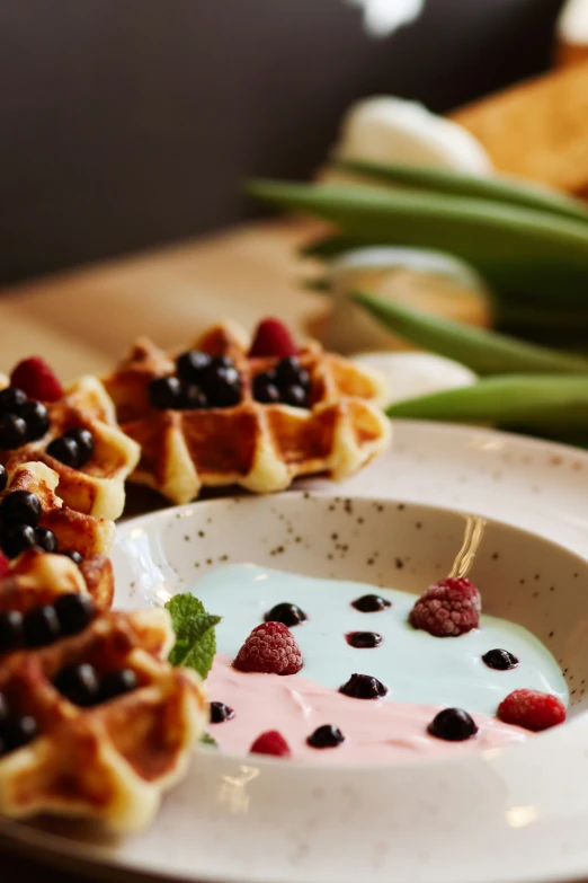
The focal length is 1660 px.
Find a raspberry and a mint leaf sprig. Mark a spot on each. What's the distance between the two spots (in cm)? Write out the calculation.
Raspberry: at (532, 709), depth ≈ 43.6 cm
Mint leaf sprig: at (193, 634), depth ≈ 44.4 cm
Difference in the image plane ≈ 9.2 cm
Depth difference = 44.4 - 43.6 = 0.8 cm
Distance = √(difference in the image plane² + depth difference²) = √(9.2² + 0.8²) = 9.2 cm
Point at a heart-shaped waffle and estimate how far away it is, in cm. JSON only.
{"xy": [248, 423], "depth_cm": 53.6}
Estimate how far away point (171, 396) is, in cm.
54.1
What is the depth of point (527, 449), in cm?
57.7
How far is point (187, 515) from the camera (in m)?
0.528
